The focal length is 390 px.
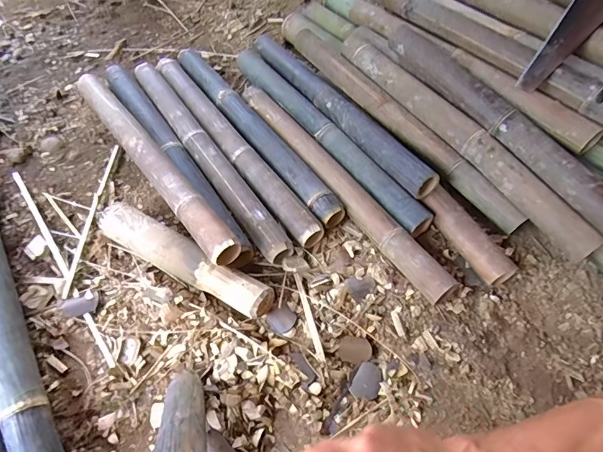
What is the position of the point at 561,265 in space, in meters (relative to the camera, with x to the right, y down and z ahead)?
(0.492, 0.075, 0.742)

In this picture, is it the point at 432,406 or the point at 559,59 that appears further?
the point at 559,59

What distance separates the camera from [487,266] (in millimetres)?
686

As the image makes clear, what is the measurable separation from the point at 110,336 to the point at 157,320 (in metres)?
0.08

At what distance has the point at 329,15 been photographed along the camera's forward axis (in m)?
1.03

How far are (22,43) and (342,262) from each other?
1.13 m

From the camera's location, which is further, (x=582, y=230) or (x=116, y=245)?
(x=116, y=245)

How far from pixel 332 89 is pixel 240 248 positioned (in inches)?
17.70

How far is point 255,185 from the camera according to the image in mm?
796

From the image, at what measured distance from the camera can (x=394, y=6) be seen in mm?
913

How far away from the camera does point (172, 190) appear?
0.72 meters

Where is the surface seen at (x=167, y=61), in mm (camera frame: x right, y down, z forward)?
(-347, -428, 1019)

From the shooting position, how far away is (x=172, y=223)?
810 millimetres

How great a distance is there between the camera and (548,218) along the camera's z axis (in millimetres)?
690

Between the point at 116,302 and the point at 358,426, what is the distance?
1.512ft

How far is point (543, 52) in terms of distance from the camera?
70.6 cm

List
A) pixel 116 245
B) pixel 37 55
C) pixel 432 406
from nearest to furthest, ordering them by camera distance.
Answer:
pixel 432 406 < pixel 116 245 < pixel 37 55

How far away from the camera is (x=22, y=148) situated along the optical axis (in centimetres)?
91.1

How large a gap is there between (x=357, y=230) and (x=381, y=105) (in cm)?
28.7

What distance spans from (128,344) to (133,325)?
3.5cm

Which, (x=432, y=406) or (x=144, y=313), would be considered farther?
(x=144, y=313)

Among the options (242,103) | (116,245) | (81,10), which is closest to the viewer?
(116,245)

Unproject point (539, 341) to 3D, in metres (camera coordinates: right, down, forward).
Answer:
(0.410, 0.198, 0.675)
